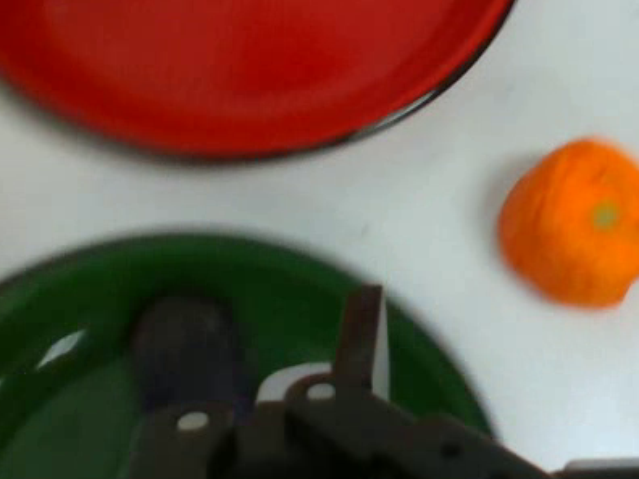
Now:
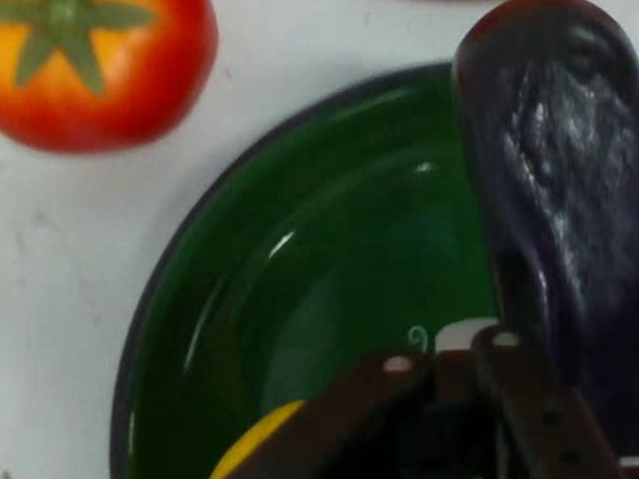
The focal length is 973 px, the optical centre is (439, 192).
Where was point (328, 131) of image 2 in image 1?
[44, 288]
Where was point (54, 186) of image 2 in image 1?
out of view
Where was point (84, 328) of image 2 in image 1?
out of view
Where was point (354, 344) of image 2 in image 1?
out of view
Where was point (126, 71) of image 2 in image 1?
out of view
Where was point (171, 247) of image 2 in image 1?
out of view
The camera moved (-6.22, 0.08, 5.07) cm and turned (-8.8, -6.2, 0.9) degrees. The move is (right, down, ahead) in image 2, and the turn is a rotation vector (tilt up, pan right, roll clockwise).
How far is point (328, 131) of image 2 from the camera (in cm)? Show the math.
Same point in image 1: (44, 288)
Lens distortion: small
Without the rotation = (44, 288) rotated by (8.8, 6.2, -0.9) degrees = (164, 142)
Parallax in x = 164 - 328 = -164 px
Pixels from centre = 164 - 439 = -275 px
Depth = (focal length * move right - pixels from centre * move ahead) / parallax = (973 * (-6.22) - (-275) * 5.07) / (-164) = (-6052.06 - (-1394.25)) / (-164) = -4657.81 / (-164) = 28.4 cm
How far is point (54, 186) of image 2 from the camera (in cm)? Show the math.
Same point in image 1: out of view, so can't triangulate
Depth by eye ~ 31.3 cm
